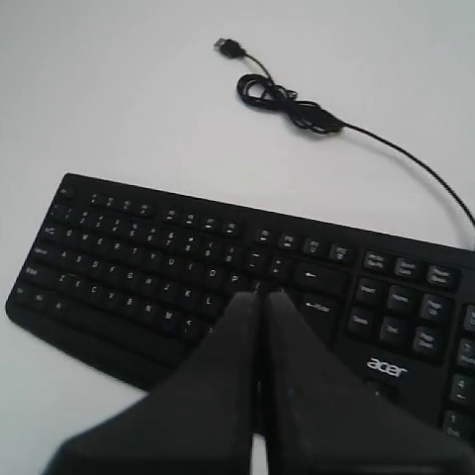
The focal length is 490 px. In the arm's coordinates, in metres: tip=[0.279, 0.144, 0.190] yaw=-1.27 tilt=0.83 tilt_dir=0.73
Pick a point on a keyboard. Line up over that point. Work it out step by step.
Keyboard: pixel (458, 335)
Spot straight below the gripper: (391, 392)
Offset right in the picture: about 0.043 m
Offset up in the picture: about 0.030 m
Picture right, in the arm's axes = (cos(yaw), sin(yaw)) = (cos(-1.27), sin(-1.27)) = (0.296, -0.955)
Picture up, in the arm's axes = (-sin(yaw), cos(yaw)) = (0.955, 0.296)
Move = offset right * picture right + offset up * picture up = 0.043 * (0.296, -0.955) + 0.030 * (0.955, 0.296) = (0.041, -0.032) m
New position = tip + move = (0.279, 0.144) + (0.041, -0.032) = (0.320, 0.112) m
Distance to move = sqrt(0.041^2 + (-0.032)^2) = 0.052 m
Lined up to begin with (within 0.02 m)? 0.052 >= 0.02, so no
